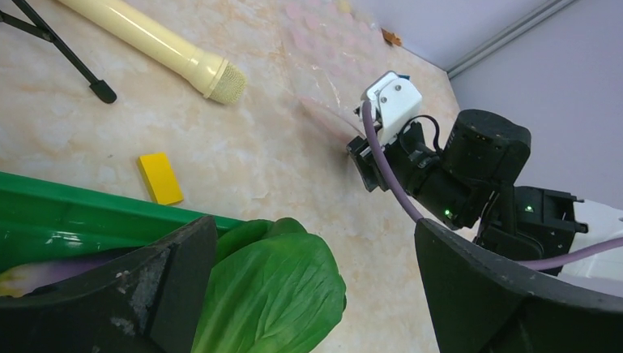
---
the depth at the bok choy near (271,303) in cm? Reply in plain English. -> 23.8 centimetres from the camera.
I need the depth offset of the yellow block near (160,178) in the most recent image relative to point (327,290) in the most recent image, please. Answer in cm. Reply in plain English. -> Looks like 6.0 centimetres.
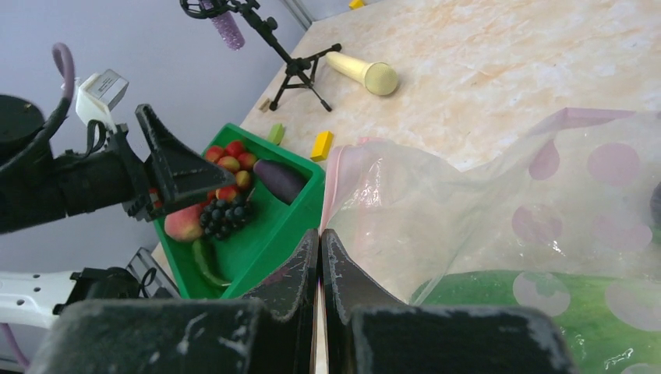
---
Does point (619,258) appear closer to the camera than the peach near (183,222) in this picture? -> Yes
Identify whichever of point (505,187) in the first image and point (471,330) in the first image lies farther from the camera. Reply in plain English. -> Point (505,187) in the first image is more distant.
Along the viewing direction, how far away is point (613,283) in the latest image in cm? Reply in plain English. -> Approximately 21.9 centimetres.
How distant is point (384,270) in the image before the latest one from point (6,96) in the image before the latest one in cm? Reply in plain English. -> Just about 44.6 centimetres.
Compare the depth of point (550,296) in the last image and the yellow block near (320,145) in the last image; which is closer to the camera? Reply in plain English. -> Point (550,296) in the last image, I think.
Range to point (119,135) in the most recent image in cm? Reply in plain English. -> It's roughly 33.2 centimetres from the lens.
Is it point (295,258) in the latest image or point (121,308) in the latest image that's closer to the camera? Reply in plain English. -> Point (121,308) in the latest image is in front.
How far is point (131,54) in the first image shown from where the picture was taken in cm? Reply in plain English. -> I'd estimate 36.3 centimetres.
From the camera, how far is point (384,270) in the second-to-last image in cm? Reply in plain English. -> 48.4 centimetres from the camera.
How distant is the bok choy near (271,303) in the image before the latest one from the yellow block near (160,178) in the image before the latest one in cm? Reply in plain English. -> Approximately 16.2 centimetres.
